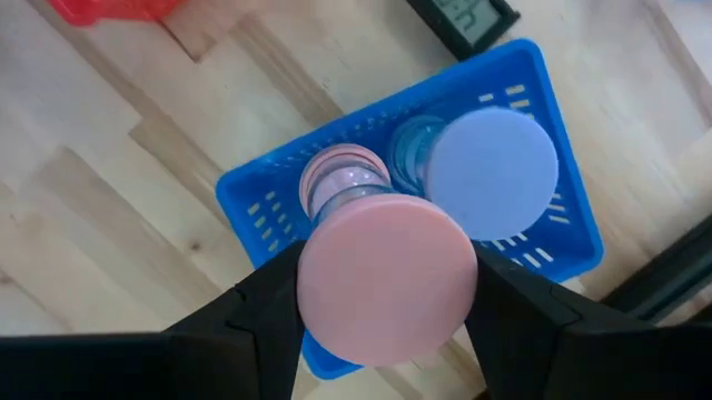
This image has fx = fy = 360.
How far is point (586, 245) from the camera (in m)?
0.171
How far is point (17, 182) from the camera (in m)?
0.213
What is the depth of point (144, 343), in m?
0.034
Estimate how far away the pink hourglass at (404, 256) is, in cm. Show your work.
Real size ≈ 4.2 cm
Edges: (300, 256), (475, 256)
Size in the image = 475 − 300 = 175 px
Distance from the camera = focal length × real size ÷ size in the image = 360 × 4.2 ÷ 175 = 8.6 cm
